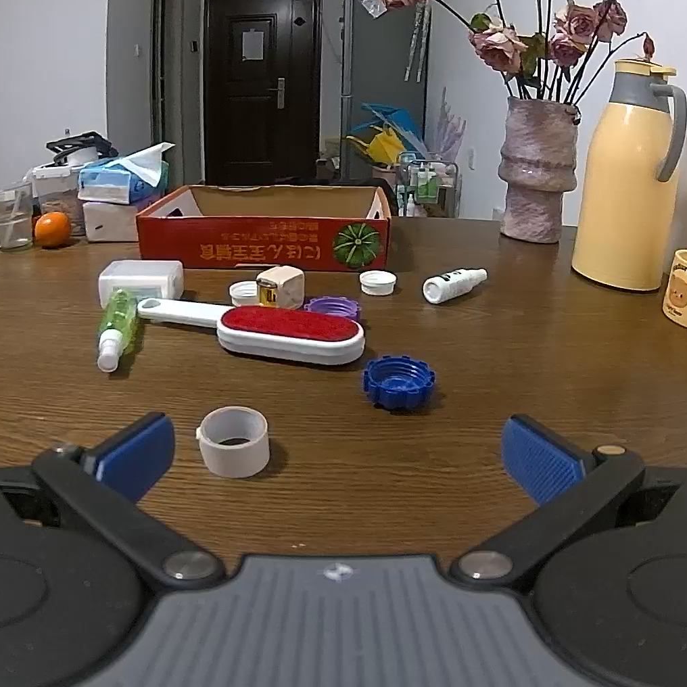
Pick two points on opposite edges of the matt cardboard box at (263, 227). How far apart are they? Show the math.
True size ≈ 32.0 cm
Opposite edges: (136, 226), (389, 229)
Apparent size = √((389 − 136)² + (229 − 226)²) = 253 px
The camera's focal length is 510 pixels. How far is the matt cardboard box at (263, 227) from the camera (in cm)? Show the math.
Depth = focal length × true size / apparent size = 510 × 32.0 / 253 = 64.5 cm
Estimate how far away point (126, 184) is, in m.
0.70
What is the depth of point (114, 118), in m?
2.75
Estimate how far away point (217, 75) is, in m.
4.50
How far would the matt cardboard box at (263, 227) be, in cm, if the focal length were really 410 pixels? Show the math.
Depth = focal length × true size / apparent size = 410 × 32.0 / 253 = 51.9 cm
